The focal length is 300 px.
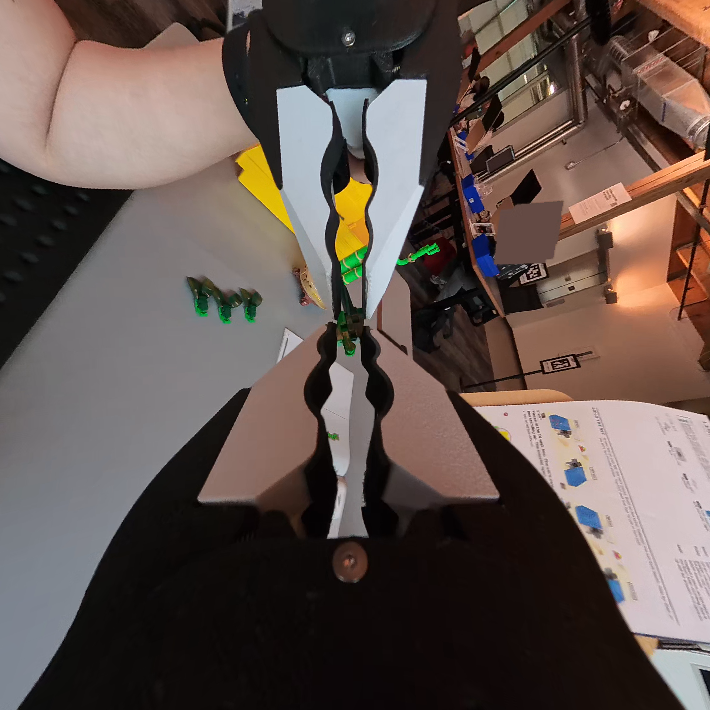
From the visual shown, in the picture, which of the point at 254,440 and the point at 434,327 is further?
the point at 434,327

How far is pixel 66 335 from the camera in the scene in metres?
0.27

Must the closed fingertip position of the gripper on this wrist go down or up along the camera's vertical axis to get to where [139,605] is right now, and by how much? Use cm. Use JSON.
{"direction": "down", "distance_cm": 5.4}

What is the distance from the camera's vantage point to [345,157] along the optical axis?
0.556 ft

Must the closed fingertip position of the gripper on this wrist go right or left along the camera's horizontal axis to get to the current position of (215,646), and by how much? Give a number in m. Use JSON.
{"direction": "left", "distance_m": 0.018}

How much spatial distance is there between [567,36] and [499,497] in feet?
11.97

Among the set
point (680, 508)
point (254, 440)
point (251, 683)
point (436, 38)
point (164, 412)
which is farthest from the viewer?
point (680, 508)

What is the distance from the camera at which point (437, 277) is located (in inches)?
132.57

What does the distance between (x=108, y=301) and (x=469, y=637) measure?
38.2 centimetres

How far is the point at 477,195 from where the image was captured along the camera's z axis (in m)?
2.71

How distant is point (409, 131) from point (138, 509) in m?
0.16

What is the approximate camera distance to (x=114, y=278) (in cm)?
30.9

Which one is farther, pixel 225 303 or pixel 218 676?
pixel 225 303

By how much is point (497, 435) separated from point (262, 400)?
0.220 feet

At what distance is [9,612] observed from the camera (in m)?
0.20

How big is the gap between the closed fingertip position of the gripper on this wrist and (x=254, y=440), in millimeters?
87

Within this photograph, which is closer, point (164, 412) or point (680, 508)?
point (164, 412)

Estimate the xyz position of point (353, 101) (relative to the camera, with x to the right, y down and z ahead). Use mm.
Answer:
(-1, -124, 147)

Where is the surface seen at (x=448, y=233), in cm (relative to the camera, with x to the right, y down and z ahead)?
(122.8, -158.7, 390.3)

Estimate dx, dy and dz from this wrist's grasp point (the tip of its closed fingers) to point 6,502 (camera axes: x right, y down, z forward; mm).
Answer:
(-250, 120, 62)

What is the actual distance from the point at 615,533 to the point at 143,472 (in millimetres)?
564

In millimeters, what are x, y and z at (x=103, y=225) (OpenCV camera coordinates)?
(-255, -131, 301)

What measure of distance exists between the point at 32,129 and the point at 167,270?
150mm

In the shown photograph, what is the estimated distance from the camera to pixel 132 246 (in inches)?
13.10

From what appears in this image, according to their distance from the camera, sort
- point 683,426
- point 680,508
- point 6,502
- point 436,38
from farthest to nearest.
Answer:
1. point 683,426
2. point 680,508
3. point 6,502
4. point 436,38

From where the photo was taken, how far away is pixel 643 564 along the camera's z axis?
0.37 meters

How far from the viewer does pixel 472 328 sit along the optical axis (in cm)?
461.4
